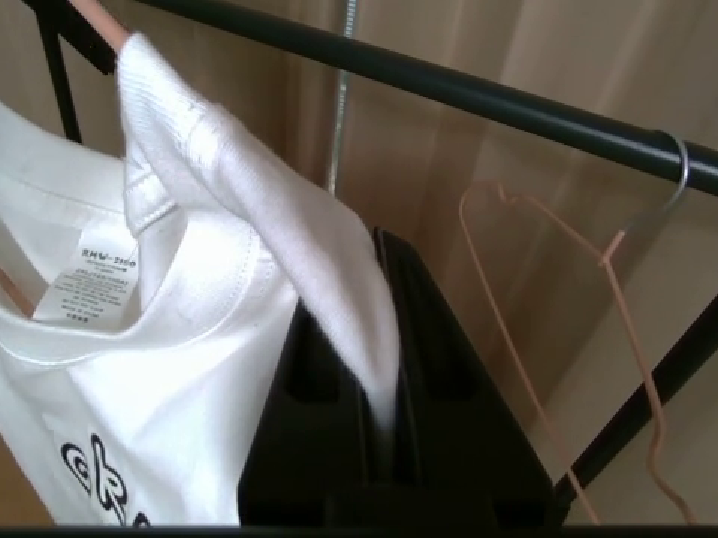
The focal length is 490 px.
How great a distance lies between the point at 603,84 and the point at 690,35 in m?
0.07

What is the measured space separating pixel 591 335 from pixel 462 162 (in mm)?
264

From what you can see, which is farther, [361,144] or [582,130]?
[361,144]

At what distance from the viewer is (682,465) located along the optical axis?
2.136 ft

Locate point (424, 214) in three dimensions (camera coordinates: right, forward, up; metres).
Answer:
(0.085, 0.647, 0.072)

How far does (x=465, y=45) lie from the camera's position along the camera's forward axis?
1.699ft

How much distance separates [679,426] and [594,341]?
0.15 m

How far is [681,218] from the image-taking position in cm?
48.7

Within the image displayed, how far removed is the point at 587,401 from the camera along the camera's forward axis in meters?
0.67

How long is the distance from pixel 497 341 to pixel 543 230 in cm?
20.4

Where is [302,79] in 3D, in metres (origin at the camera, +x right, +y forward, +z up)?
(-0.071, 0.602, 0.238)

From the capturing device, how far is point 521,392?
743 millimetres

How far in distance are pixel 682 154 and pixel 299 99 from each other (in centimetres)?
46.1

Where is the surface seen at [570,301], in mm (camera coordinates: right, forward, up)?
(254, 600, -39)

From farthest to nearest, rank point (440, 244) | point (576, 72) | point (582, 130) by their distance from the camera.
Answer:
point (440, 244) → point (576, 72) → point (582, 130)

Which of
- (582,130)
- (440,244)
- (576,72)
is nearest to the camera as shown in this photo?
(582,130)

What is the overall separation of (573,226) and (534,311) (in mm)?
135

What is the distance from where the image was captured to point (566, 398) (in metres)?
0.69

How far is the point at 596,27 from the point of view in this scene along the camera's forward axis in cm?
45.8

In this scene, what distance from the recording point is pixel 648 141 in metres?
0.28

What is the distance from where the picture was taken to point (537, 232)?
1.883 feet

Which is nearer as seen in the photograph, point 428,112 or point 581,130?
point 581,130

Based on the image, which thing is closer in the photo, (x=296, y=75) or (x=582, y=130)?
(x=582, y=130)
